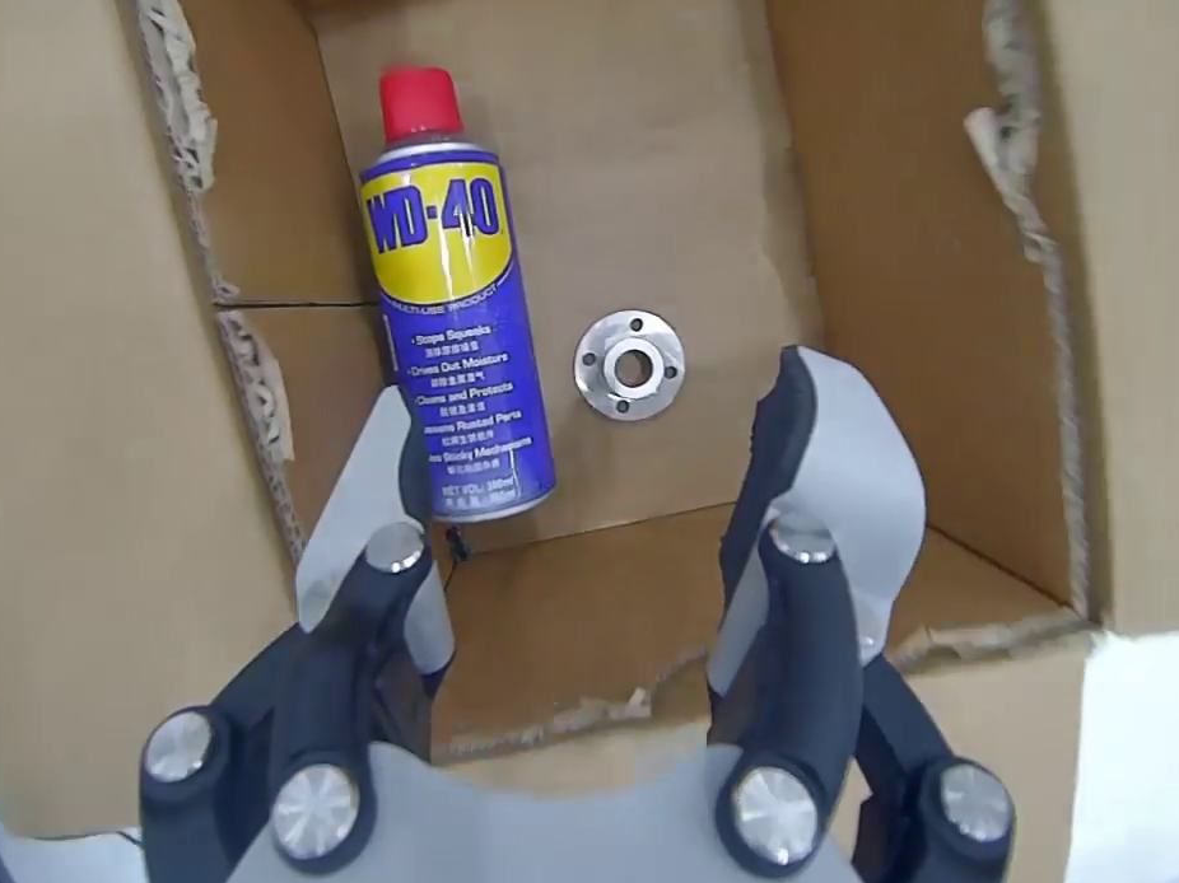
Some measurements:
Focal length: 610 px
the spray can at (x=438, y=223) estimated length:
193 millimeters
